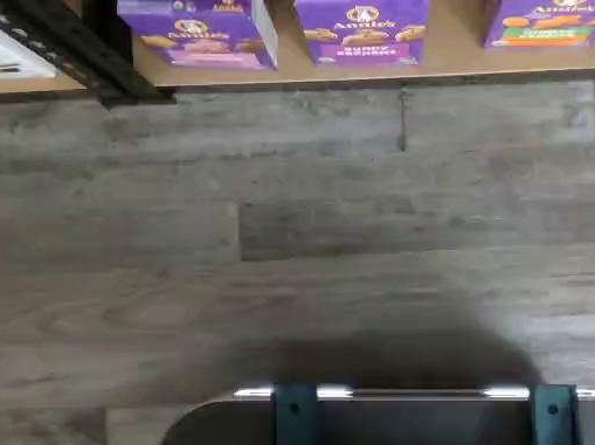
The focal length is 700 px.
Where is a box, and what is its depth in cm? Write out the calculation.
Position in the image: (347, 34)
Edges: (304, 33), (424, 33)
Apparent size = 424 − 304 = 120 px
True size ≈ 13.7 cm
Distance from the camera = focal length × true size ÷ apparent size = 700 × 13.7 ÷ 120 = 79.9 cm
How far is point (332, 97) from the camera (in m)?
0.994
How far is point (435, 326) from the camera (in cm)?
98.3
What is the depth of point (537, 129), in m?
0.985
